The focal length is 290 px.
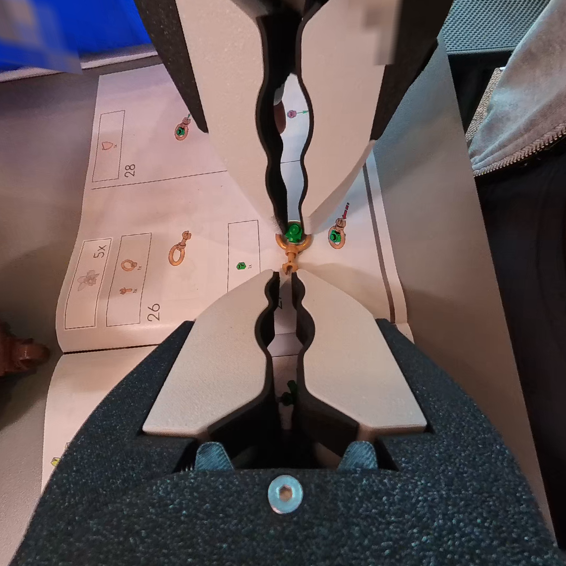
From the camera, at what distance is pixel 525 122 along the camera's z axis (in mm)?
168

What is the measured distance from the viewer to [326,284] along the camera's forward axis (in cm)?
11.4

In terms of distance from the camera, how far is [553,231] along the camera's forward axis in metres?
0.175

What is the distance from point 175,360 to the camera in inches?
3.19

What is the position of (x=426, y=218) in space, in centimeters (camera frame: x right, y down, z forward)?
(7.6, -3.3, 15.3)

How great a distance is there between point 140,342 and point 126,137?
13.5 cm

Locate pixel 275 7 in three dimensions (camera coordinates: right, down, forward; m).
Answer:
(-0.003, -0.092, 0.101)

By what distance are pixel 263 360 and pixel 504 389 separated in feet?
0.376

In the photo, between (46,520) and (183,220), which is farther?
(183,220)

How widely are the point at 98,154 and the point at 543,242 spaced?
0.286 metres

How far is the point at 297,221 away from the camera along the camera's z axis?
16.1cm

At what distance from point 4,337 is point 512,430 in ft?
0.770

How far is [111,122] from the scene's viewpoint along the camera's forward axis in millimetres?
199

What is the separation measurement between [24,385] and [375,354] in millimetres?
178

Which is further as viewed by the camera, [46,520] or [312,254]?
[312,254]

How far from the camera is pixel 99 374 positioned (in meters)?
0.145

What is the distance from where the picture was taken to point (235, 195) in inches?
6.73

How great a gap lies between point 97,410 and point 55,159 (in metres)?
0.198

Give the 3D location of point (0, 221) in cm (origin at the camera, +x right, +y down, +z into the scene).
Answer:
(-17.6, -3.8, 18.4)

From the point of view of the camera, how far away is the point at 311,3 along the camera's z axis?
89mm
